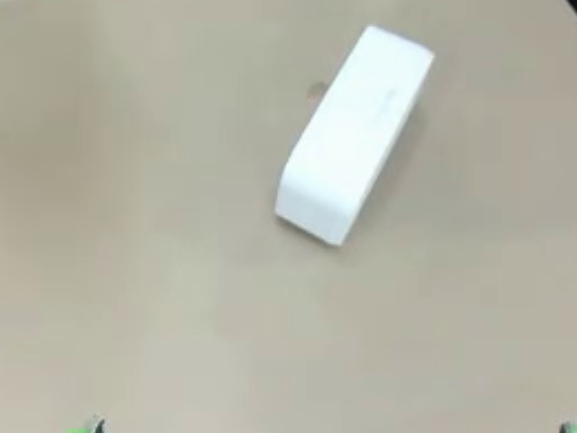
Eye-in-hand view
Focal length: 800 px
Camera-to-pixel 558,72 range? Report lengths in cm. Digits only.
60.0

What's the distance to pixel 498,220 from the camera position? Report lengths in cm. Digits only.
53.6

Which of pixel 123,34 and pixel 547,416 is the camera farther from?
pixel 123,34

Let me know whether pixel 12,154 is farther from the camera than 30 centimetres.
yes

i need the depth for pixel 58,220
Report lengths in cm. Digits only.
50.5

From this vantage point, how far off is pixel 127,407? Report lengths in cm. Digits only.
45.9

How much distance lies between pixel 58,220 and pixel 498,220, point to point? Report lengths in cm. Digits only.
29.2

